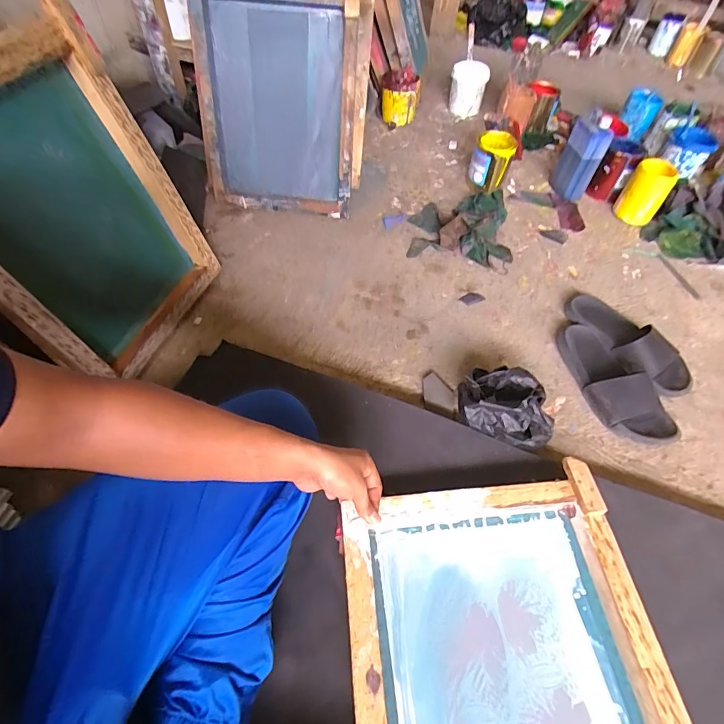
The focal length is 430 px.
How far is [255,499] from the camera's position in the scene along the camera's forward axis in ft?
1.745

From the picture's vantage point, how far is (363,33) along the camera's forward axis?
94.5cm

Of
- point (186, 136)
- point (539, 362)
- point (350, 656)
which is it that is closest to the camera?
point (350, 656)

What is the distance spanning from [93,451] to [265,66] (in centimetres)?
89.1

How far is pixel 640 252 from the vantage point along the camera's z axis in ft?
3.489

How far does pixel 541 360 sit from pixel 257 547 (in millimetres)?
647

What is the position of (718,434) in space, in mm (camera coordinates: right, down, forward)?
(652, 133, 784)

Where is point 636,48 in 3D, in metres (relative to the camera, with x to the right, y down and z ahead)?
(1.062, -1.213, 1.658)

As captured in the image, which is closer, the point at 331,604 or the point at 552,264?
the point at 331,604

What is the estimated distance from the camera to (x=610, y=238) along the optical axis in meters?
1.096

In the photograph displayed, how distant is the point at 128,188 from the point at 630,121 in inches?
53.80

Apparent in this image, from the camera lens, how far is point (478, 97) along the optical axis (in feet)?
4.530

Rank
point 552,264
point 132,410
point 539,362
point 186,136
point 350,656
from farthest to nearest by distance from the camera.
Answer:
point 186,136
point 552,264
point 539,362
point 350,656
point 132,410

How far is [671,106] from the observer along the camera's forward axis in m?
1.218

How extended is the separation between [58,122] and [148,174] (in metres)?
0.161

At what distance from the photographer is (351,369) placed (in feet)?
2.795

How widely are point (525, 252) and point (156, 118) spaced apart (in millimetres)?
966

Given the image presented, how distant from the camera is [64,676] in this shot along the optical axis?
0.410 m

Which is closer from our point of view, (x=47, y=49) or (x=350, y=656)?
(x=350, y=656)

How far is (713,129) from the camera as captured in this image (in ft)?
3.980

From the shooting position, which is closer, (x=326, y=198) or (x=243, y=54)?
(x=243, y=54)

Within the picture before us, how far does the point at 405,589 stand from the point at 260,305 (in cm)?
62.3

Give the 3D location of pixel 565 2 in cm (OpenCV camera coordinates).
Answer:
(80.9, -142.5, 170.2)
